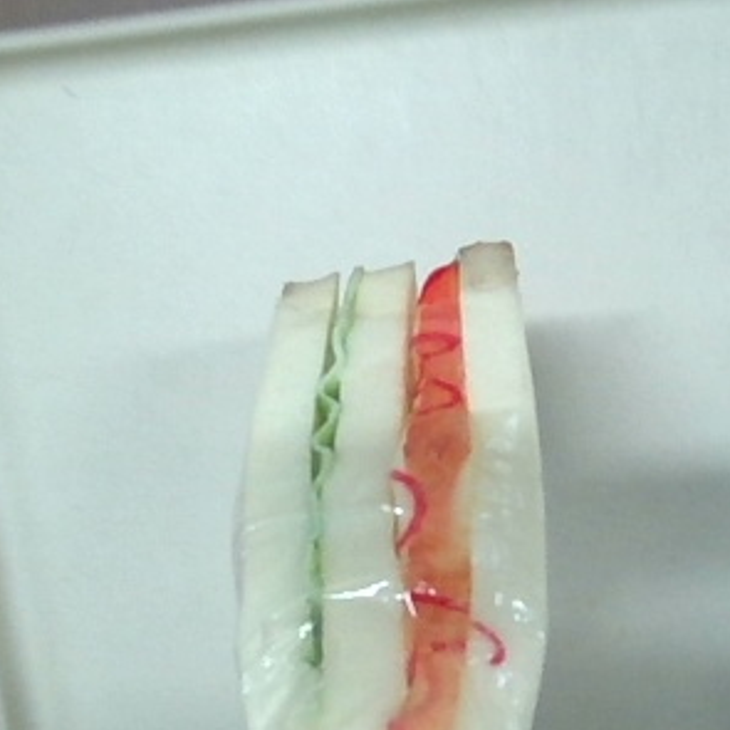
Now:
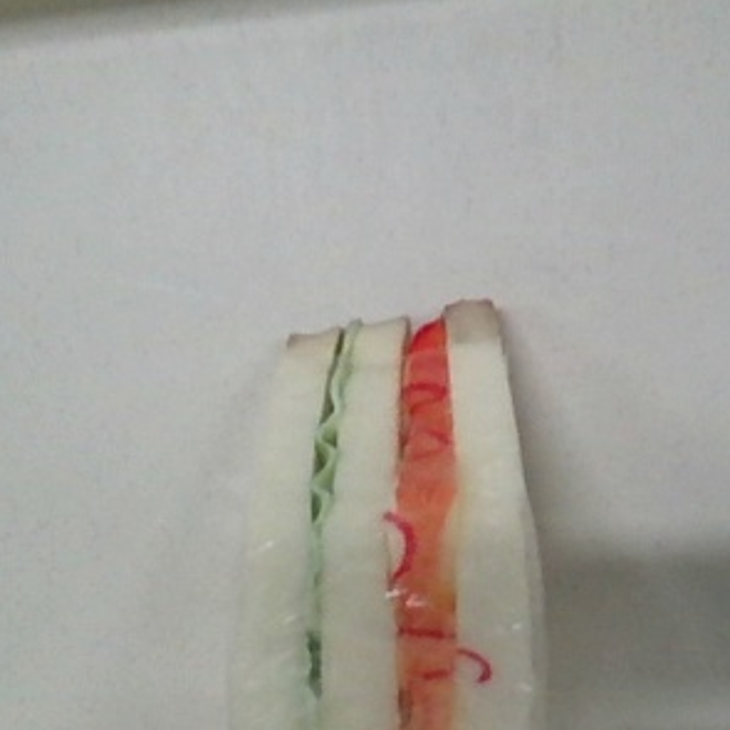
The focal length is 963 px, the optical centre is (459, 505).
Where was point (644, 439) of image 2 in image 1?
out of view
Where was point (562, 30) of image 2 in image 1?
out of view
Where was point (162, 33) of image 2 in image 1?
[409, 39]
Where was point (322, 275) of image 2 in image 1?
[538, 240]
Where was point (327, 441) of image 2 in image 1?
moved
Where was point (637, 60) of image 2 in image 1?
out of view
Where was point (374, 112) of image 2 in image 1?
[584, 105]
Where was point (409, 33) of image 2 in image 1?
[615, 39]
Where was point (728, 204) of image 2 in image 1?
out of view
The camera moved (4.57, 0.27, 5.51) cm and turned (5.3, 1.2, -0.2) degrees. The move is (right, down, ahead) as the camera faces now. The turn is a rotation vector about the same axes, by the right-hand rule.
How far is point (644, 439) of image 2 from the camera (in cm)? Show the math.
Same point in image 1: out of view, so can't triangulate
Depth ≈ 20.9 cm
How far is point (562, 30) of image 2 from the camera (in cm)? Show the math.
Same point in image 1: out of view, so can't triangulate
Depth ≈ 19.9 cm
